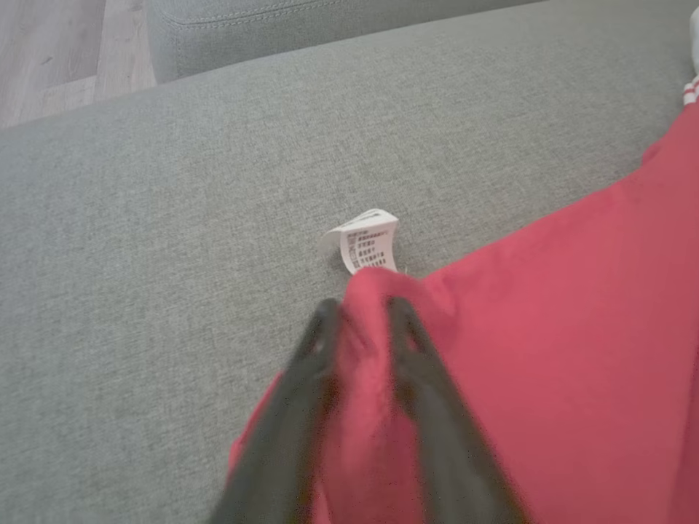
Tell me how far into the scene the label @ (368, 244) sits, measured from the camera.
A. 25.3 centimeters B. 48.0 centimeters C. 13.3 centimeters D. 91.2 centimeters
C.

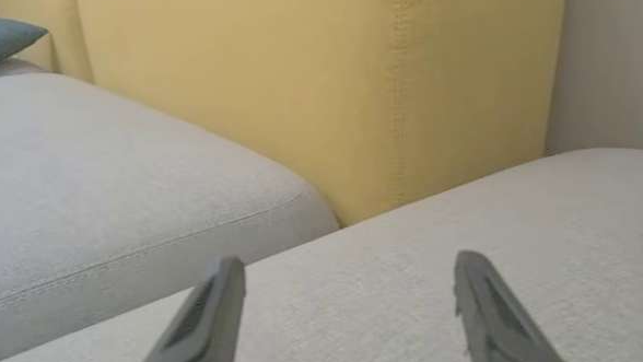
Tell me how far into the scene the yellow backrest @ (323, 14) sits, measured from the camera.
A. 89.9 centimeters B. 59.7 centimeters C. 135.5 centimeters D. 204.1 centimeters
B.

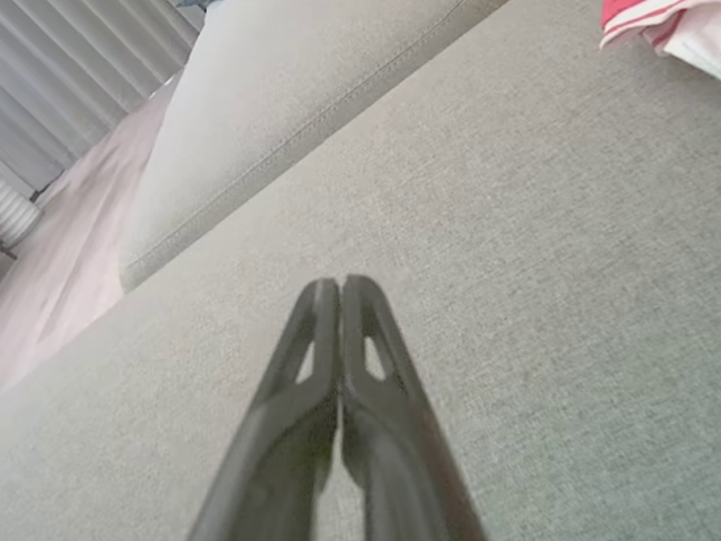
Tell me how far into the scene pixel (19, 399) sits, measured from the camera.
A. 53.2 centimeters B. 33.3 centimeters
A.

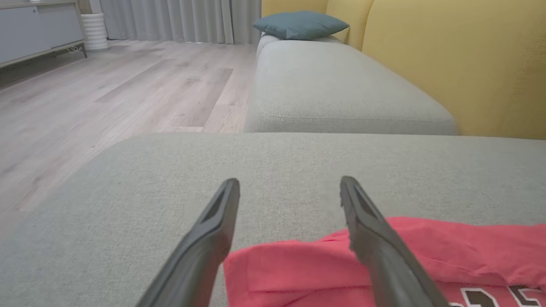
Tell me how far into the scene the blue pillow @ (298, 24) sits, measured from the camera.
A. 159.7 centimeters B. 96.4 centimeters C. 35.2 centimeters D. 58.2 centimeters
A.

